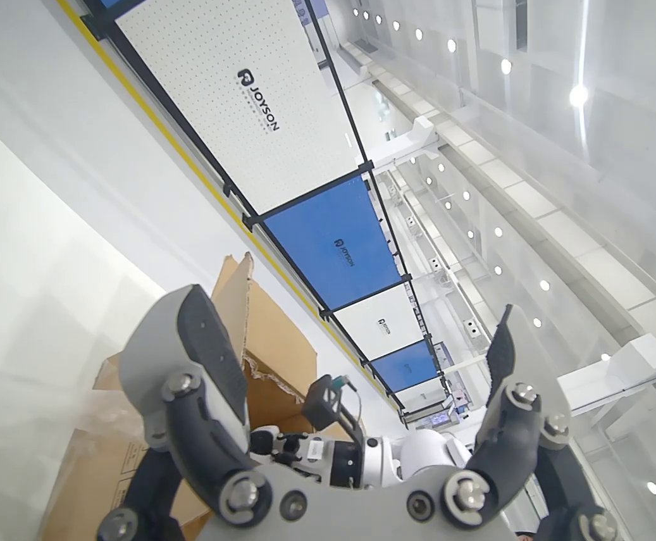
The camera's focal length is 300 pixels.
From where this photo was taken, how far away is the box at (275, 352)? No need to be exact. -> The box at (275, 352) sits about 0.5 metres away.
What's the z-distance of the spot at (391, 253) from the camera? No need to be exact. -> That's 3.1 metres.
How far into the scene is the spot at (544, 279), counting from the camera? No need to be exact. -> Somewhere near 5.8 metres.
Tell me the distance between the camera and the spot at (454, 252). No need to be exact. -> Roughly 7.9 metres.
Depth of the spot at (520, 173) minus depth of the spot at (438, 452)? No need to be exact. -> The spot at (520, 173) is 5.9 metres farther back.
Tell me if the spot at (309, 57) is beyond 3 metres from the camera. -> No
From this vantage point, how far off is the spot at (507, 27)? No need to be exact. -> Its depth is about 4.9 metres.
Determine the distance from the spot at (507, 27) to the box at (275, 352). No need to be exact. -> About 6.9 metres.
